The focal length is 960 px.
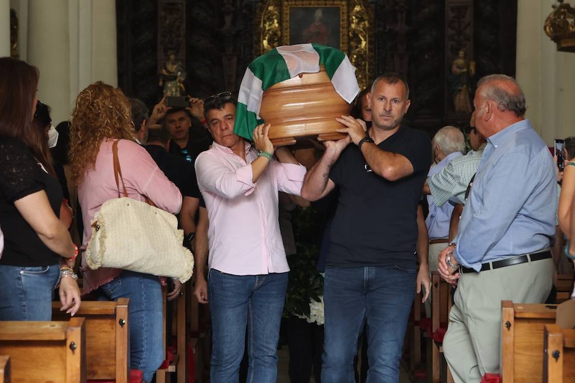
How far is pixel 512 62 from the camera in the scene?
14.3 metres

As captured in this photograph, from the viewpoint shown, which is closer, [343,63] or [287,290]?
[343,63]

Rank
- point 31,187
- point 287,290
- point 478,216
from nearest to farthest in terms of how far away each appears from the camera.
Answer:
point 31,187 < point 478,216 < point 287,290

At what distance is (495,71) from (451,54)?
759mm

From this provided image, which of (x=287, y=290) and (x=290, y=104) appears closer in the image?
(x=290, y=104)

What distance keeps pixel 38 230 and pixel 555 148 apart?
3.22 metres

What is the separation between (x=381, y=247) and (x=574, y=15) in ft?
16.6

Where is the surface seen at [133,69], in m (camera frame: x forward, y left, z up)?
(14.37, 2.30, 1.82)

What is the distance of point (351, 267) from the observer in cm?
472

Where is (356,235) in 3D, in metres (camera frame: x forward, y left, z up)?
(4.70, -0.33, -0.21)

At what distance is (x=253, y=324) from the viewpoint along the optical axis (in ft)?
16.0

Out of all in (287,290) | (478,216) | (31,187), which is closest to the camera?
(31,187)

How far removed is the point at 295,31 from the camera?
14.6 metres

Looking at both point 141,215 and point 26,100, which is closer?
point 26,100

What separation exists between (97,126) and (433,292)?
8.47 ft

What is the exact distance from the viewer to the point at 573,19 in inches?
354

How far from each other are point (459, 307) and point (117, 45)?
1066 centimetres

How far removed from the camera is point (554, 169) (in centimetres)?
431

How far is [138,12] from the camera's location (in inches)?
570

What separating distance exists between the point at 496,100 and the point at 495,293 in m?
0.87

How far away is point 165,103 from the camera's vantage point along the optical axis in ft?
21.7

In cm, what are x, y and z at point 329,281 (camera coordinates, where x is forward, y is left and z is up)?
(480, -21, -45)

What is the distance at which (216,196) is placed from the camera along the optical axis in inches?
192
